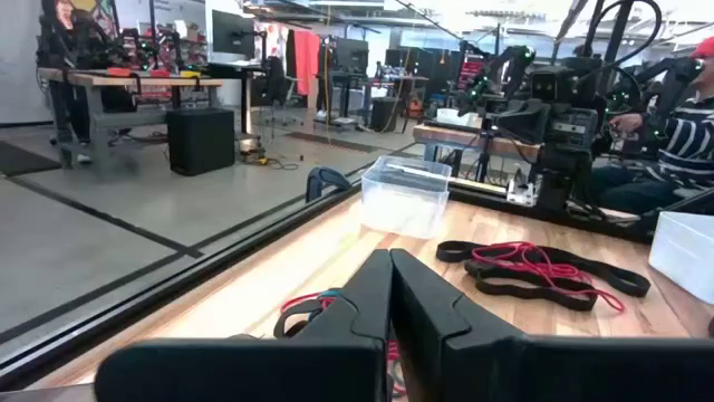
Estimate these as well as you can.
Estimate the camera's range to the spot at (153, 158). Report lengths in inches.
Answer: 144.4 in.
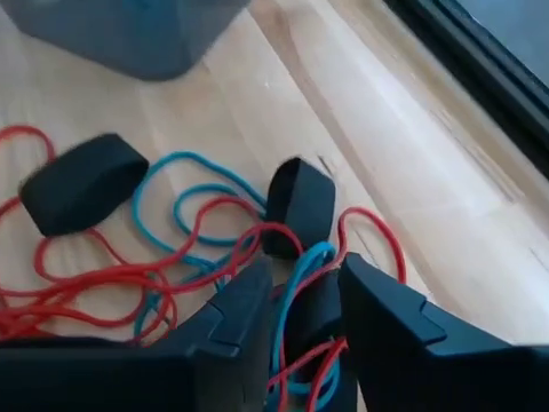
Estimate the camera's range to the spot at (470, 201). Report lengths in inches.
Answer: 7.4 in.
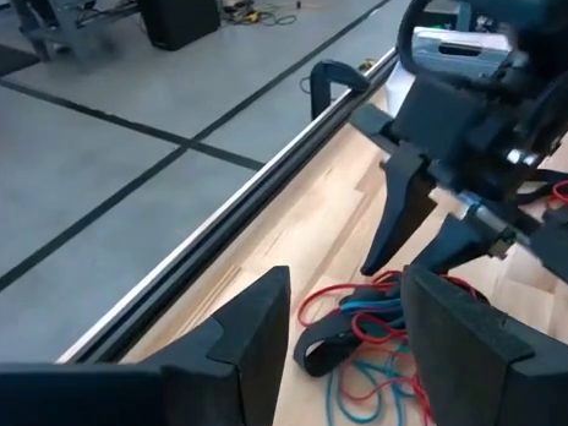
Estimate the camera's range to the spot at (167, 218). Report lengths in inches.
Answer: 68.6 in.
